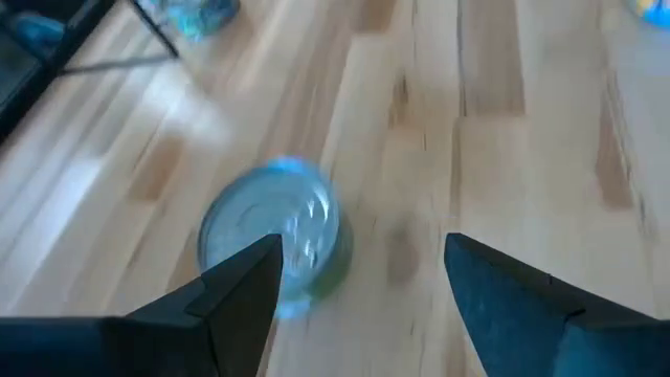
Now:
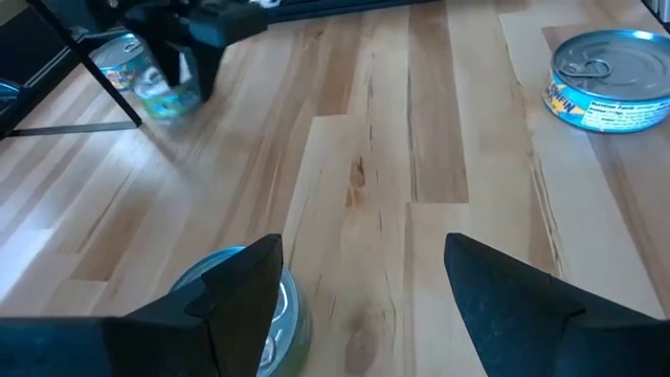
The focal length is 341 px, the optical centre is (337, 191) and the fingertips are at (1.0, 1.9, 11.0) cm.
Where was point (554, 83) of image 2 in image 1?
out of view
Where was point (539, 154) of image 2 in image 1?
[615, 65]
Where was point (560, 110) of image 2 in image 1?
[647, 9]
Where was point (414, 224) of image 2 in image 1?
[461, 142]
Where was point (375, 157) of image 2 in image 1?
[419, 75]
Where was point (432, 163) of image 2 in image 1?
[485, 77]
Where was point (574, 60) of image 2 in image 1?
out of view
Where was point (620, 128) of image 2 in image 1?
out of view
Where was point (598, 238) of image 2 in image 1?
out of view
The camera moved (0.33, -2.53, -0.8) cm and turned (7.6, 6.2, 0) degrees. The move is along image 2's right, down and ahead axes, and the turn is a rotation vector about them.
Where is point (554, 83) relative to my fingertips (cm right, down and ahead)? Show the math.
In image 1: out of view, so can't triangulate
Estimated depth ~ 25.7 cm
Right of the camera ~ 16.6 cm
Down from the camera ~ -8.3 cm
Offset = (right, down, depth) - fingertips = (16.6, -8.3, 25.7) - (1.0, 1.9, 11.0) = (15.6, -10.2, 14.7) cm
Between the fingers? no
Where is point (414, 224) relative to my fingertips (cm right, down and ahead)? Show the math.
In image 1: (461, 142)
Lens distortion: small
Without the rotation = (461, 142) rotated by (-7.6, -6.2, 0) degrees = (420, 188)
Shift in y = 188 - 224 = -36 px
Pixels from centre = 188 - 191 = -3 px
Depth = (focal length * move down - pixels from centre * move ahead) / shift = (341 * (-2.53) - (-3) * (-0.8)) / (-36) = (-862.73 - 2.4) / (-36) = -865.13 / (-36) = 24.0 cm
Right of the camera = (x - centre x) * depth / focal length = (414 - 337) * 24.0 / 341 = 5.4 cm
Down from the camera = (y - centre y) * depth / focal length = (224 - 191) * 24.0 / 341 = 2.3 cm
Offset = (right, down, depth) - fingertips = (5.4, 2.3, 24.0) - (1.0, 1.9, 11.0) = (4.4, 0.4, 13.0) cm
Between the fingers? no
